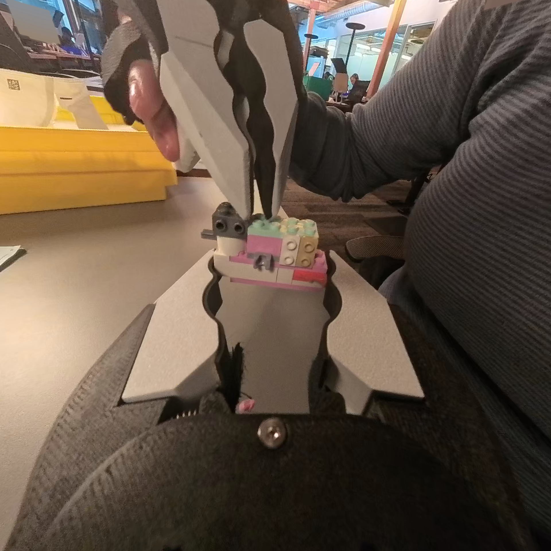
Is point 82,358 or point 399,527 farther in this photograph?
point 82,358

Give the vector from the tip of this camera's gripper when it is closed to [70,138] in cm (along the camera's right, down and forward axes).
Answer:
(-24.0, -14.5, 11.8)

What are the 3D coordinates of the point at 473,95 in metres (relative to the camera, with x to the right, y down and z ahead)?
(0.176, -0.160, 0.205)

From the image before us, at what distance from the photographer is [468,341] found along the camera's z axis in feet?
0.571

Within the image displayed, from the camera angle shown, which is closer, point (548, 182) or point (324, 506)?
point (324, 506)

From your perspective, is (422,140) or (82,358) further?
(422,140)

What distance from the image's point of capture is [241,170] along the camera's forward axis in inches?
3.64

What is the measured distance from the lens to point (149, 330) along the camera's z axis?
0.079 meters

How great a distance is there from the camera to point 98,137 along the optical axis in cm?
28.1

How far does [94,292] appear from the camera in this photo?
216 millimetres

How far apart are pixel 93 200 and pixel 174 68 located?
33.0cm

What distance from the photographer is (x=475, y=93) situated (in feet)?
0.665

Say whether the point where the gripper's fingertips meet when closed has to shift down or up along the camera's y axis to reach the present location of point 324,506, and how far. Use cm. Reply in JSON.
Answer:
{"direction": "down", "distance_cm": 5.6}

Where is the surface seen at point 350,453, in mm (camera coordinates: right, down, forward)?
(15, 36, 47)

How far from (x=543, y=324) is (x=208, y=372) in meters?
0.183

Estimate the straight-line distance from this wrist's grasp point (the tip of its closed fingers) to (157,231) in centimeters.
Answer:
22.7

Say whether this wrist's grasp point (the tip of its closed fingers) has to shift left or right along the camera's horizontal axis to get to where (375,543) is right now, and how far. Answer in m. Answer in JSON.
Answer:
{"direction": "right", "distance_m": 0.016}

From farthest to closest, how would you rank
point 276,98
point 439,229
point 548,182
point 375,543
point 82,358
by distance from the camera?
point 439,229 → point 82,358 → point 548,182 → point 276,98 → point 375,543

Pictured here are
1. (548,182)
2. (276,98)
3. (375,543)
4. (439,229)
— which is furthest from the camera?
(439,229)

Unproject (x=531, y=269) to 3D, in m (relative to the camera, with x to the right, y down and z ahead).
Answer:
(0.151, -0.004, 0.137)

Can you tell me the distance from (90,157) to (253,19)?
0.932ft

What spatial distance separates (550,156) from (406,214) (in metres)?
2.530

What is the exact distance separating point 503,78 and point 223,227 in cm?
25.0

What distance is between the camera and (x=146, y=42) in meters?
0.096

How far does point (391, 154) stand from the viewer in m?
0.290

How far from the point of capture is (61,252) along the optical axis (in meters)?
0.252

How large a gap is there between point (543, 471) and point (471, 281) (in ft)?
0.433
